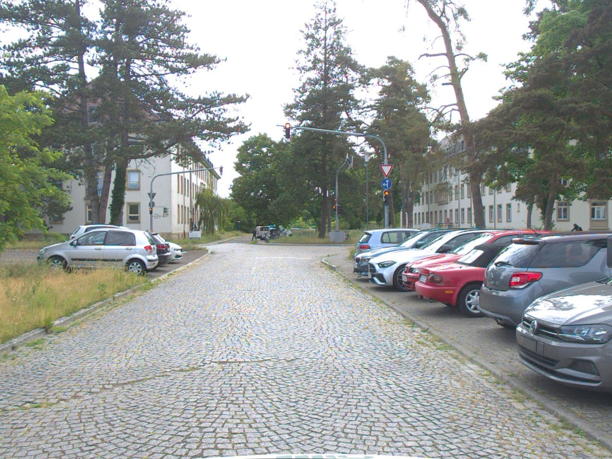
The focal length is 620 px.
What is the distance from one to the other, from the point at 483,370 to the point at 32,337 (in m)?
6.30

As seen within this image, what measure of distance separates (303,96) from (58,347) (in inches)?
2363

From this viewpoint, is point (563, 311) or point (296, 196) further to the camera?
point (296, 196)

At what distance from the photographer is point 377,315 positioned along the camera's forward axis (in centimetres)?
1138

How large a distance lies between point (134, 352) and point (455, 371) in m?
3.91

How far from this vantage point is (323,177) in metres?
61.6

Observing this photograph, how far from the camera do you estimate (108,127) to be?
37.0 metres

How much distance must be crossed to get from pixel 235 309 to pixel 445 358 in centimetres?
488

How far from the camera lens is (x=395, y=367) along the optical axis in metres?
7.03

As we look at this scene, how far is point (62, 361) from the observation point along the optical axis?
7448mm

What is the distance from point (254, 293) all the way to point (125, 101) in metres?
26.2

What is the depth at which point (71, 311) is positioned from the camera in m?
11.3

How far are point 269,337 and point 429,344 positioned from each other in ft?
7.41

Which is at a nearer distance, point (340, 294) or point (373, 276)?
point (340, 294)

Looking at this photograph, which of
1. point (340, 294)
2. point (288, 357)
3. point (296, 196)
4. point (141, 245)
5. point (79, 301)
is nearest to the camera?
point (288, 357)

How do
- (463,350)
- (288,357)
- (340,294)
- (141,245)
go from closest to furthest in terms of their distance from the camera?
(288,357) → (463,350) → (340,294) → (141,245)

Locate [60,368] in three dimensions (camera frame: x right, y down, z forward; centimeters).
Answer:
(-279, 151, 697)

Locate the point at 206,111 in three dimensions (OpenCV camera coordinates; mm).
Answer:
(-6474, -7291, 40004)

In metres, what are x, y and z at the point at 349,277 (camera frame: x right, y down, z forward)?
(1.40, 1.46, 20.02)

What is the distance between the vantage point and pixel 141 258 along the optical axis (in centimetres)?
1963

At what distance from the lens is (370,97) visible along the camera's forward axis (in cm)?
6134

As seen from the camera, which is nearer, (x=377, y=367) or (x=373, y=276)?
(x=377, y=367)

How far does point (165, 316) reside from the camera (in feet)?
36.1
